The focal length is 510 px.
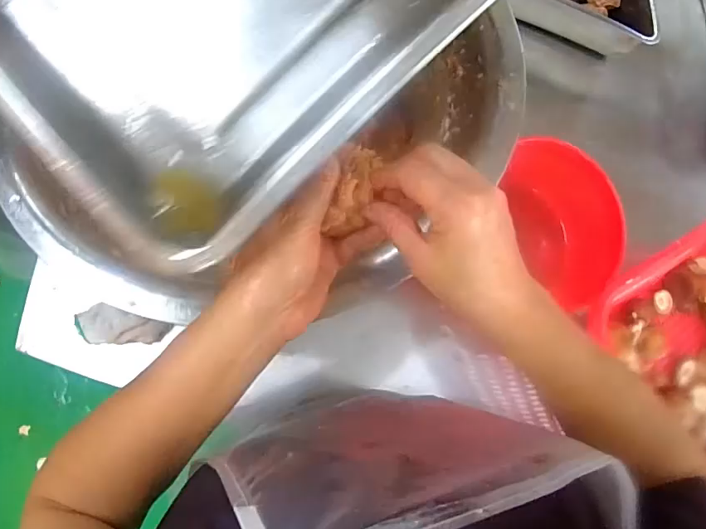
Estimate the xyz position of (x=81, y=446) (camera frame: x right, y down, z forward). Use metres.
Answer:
(-0.167, 0.115, 0.270)

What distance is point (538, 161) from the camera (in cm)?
55.1

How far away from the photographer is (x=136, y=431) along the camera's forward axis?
0.28 meters

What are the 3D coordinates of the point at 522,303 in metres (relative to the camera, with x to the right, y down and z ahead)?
(0.103, 0.024, 0.299)

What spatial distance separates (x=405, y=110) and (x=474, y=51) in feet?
0.41

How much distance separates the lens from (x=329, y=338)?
0.58 m

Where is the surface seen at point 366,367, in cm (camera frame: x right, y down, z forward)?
(1.5, 11.7, 57.0)

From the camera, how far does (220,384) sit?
296mm

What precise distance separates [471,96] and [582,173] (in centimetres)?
17.4

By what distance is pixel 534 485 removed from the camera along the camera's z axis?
210 mm

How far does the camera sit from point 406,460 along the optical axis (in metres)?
0.25

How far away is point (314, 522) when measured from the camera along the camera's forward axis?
217mm

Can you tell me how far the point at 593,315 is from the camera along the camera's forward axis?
456mm

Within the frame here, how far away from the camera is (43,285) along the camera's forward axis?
51.9 centimetres

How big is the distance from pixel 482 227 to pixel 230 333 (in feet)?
0.51
